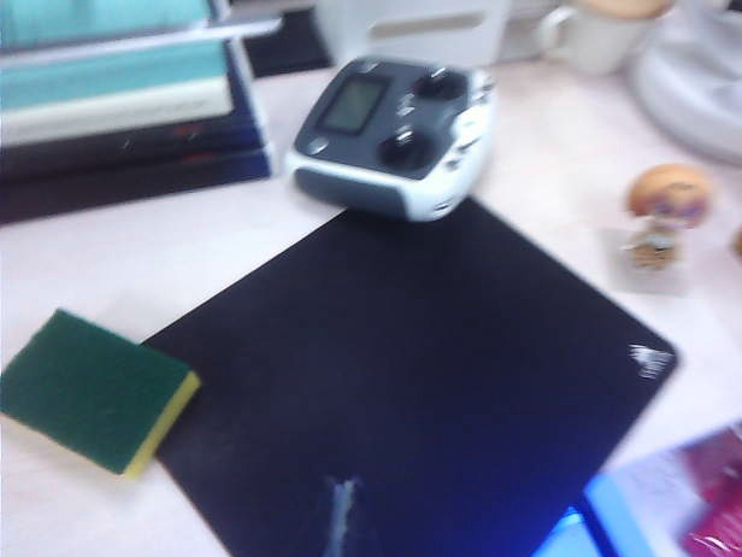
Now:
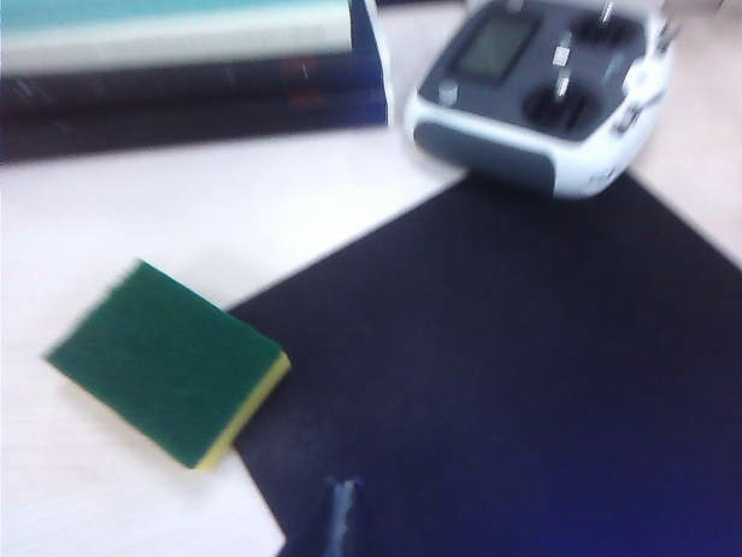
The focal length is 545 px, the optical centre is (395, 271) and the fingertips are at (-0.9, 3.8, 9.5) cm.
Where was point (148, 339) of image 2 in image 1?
[72, 373]
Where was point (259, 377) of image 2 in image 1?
[172, 394]
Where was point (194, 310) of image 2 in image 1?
[110, 345]
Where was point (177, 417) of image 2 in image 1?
[102, 434]
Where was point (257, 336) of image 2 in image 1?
[167, 361]
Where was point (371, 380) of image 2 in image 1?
[270, 388]
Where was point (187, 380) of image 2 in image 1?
[109, 403]
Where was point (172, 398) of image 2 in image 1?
[97, 419]
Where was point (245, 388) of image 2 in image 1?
[160, 404]
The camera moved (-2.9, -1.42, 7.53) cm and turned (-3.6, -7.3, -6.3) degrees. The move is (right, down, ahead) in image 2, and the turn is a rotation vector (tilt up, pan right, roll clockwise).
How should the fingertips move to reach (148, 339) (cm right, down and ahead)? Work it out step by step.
Match in image 1: (72, 373)
Lens distortion: small
Corrected for the turn = (72, 373) rotated by (3.6, 7.3, 6.3) degrees = (155, 303)
Disparity in y = 303 - 339 = -36 px
Pixels from centre = 303 - 271 = 32 px
Depth = (focal length × move down - pixels from centre × move ahead) / disparity = (545 × (-1.42) - 32 × 7.53) / (-36) = (-773.9 - 240.96) / (-36) = -1014.86 / (-36) = 28.2 cm
Right of the camera = (x - centre x) × depth / focal length = (148 - 395) × 28.2 / 545 = -12.8 cm
Down from the camera = (y - centre y) × depth / focal length = (339 - 271) × 28.2 / 545 = 3.5 cm
From the fingertips = (right, down, depth) - fingertips = (-12.8, 3.5, 28.2) - (-0.9, 3.8, 9.5) = (-11.9, -0.3, 18.7) cm
Between the fingers? no
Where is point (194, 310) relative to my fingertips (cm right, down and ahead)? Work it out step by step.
Match in image 1: (110, 345)
Lens distortion: small
Corrected for the turn = (110, 345) rotated by (3.6, 7.3, 6.3) degrees = (190, 281)
Disparity in y = 281 - 310 = -29 px
Pixels from centre = 281 - 271 = 10 px
Depth = (focal length × move down - pixels from centre × move ahead) / disparity = (545 × (-1.42) - 10 × 7.53) / (-29) = (-773.9 - 75.3) / (-29) = -849.2 / (-29) = 29.3 cm
Right of the camera = (x - centre x) × depth / focal length = (194 - 395) × 29.3 / 545 = -10.8 cm
Down from the camera = (y - centre y) × depth / focal length = (310 - 271) × 29.3 / 545 = 2.1 cm
From the fingertips = (right, down, depth) - fingertips = (-10.8, 2.1, 29.3) - (-0.9, 3.8, 9.5) = (-9.9, -1.7, 19.8) cm
Between the fingers? no
